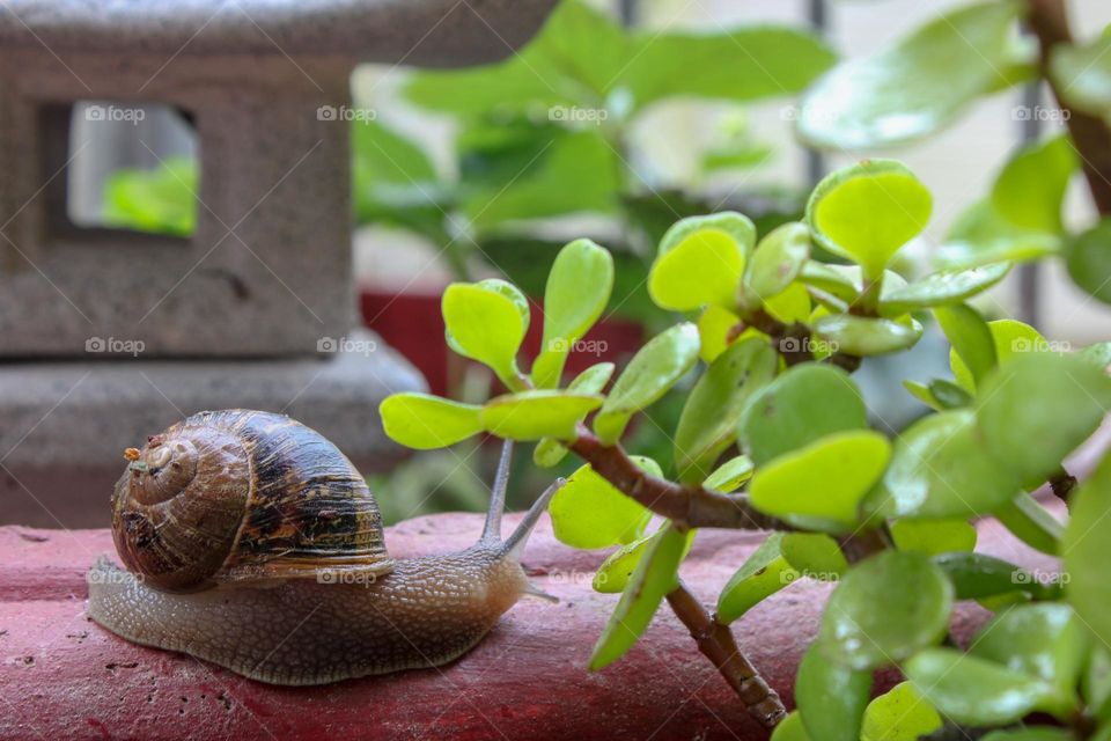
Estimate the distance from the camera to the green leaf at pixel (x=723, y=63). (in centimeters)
37.0

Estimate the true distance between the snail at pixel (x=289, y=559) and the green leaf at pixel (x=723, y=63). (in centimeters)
22.4

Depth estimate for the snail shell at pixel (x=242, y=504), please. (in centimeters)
18.1

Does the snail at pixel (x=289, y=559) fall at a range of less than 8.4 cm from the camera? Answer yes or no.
no

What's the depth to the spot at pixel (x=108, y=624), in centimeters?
18.2

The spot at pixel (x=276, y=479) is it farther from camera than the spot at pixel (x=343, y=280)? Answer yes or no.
no

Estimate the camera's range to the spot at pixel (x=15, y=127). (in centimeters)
26.3

